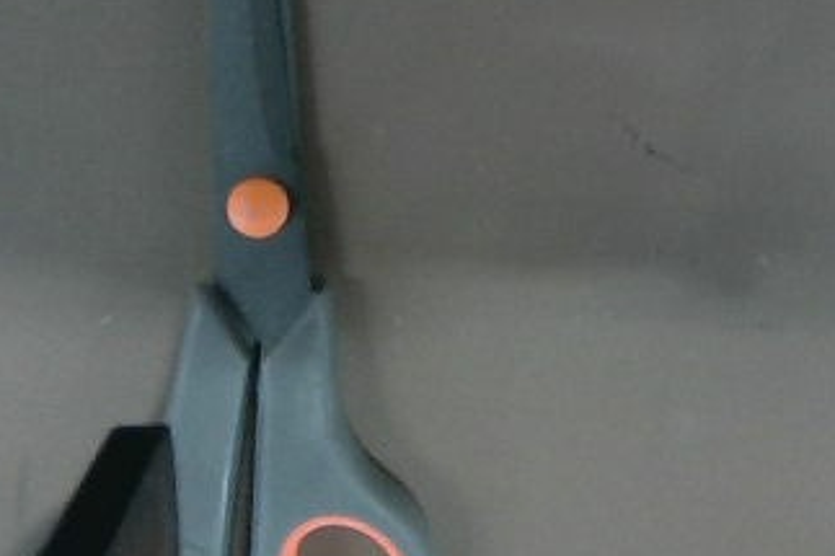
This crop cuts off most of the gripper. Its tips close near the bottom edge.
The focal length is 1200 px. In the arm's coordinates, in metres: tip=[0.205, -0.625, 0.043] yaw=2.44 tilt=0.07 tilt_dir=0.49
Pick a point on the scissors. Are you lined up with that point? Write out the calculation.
Scissors: pixel (257, 412)
Where the gripper would land: (517, 387)
Offset right in the picture ≈ -0.044 m
Offset up in the picture ≈ -0.001 m
Picture right, in the arm's axes = (cos(yaw), sin(yaw)) = (cos(2.44), sin(2.44)) = (-0.764, 0.645)
Picture up, in the arm's axes = (-sin(yaw), cos(yaw)) = (-0.645, -0.764)
Move = offset right × picture right + offset up × picture up = -0.044 × (-0.764, 0.645) + (-0.001) × (-0.645, -0.764) = (0.034, -0.028) m
New position = tip + move = (0.205, -0.625) + (0.034, -0.028) = (0.239, -0.653) m
Distance to move = √(0.034² + (-0.028)²) = 0.044 m
Lined up (within 0.02 m)? 0.044 ≥ 0.02, so no
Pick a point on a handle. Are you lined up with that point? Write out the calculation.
Handle: pixel (319, 482)
Where the gripper would land: (517, 387)
Offset right in the picture ≈ -0.034 m
Offset up in the picture ≈ -0.013 m
Picture right, in the arm's axes = (cos(yaw), sin(yaw)) = (cos(2.44), sin(2.44)) = (-0.764, 0.645)
Picture up, in the arm's axes = (-sin(yaw), cos(yaw)) = (-0.645, -0.764)
Move = offset right × picture right + offset up × picture up = -0.034 × (-0.764, 0.645) + (-0.013) × (-0.645, -0.764) = (0.034, -0.012) m
New position = tip + move = (0.205, -0.625) + (0.034, -0.012) = (0.239, -0.637) m
Distance to move = √(0.034² + (-0.012)²) = 0.036 m
Lined up (within 0.02 m)? 0.036 ≥ 0.02, so no
